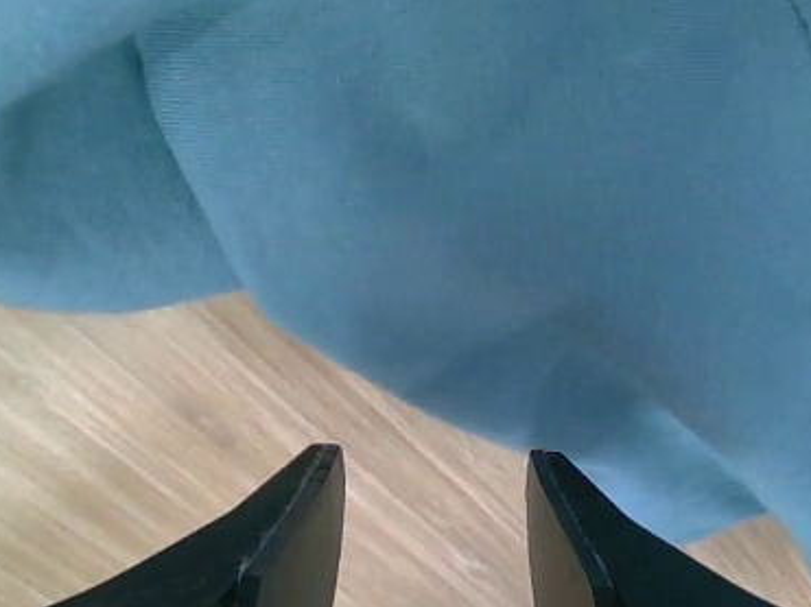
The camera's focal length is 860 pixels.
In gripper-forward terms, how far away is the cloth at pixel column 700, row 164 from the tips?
2.7 centimetres.
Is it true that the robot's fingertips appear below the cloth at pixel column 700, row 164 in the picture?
Yes.
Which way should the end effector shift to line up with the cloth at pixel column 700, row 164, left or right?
Right.
